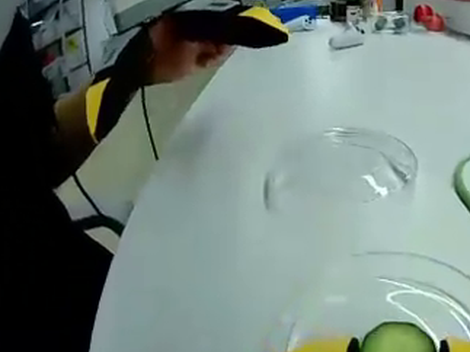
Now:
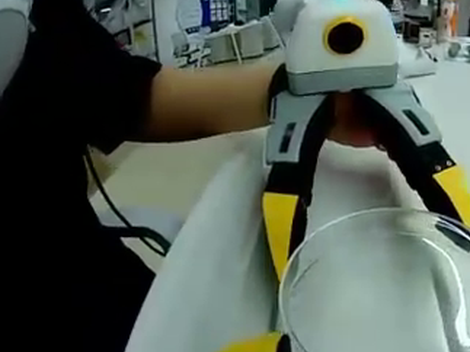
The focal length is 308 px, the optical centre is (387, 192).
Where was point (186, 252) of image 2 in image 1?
[151, 204]
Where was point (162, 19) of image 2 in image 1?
[92, 26]
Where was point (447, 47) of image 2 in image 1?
[374, 21]
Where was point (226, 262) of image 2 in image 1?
[189, 204]
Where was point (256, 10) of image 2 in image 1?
hidden
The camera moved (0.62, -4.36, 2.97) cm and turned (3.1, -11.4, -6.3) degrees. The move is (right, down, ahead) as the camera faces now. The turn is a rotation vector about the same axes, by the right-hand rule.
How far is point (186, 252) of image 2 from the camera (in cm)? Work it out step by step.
Match in image 1: (151, 204)
Lens distortion: too large to triangulate
Depth ≈ 19.6 cm
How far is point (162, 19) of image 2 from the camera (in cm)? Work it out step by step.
Match in image 1: (92, 26)
Lens distortion: too large to triangulate
Depth ≈ 384.9 cm
